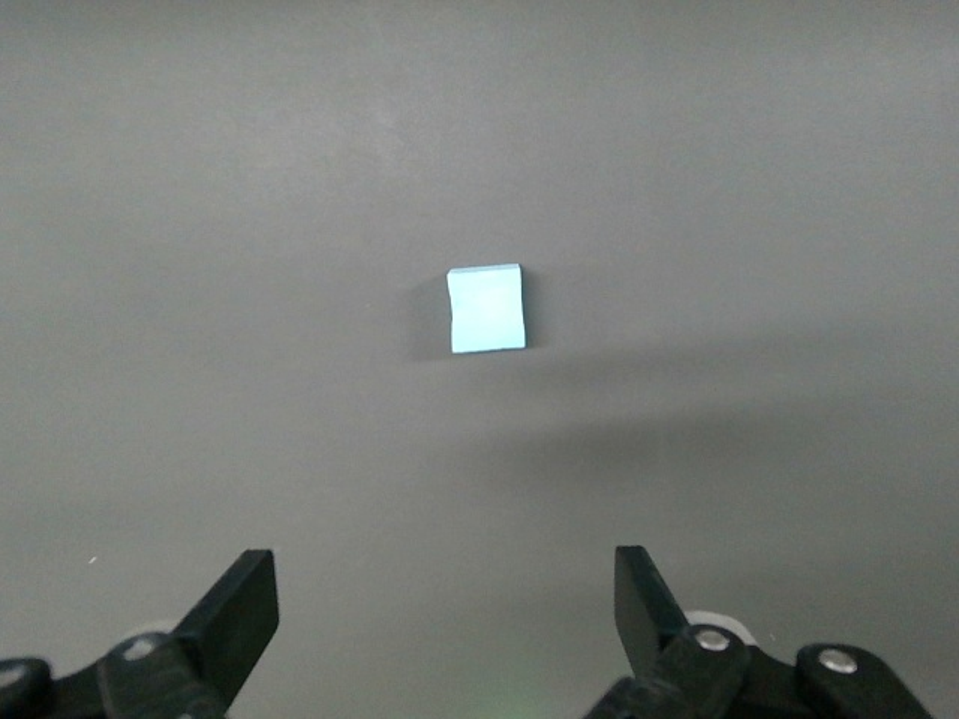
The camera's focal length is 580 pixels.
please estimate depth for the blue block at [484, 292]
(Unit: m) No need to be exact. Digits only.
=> 0.45
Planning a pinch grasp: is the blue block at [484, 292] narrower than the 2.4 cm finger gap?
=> No
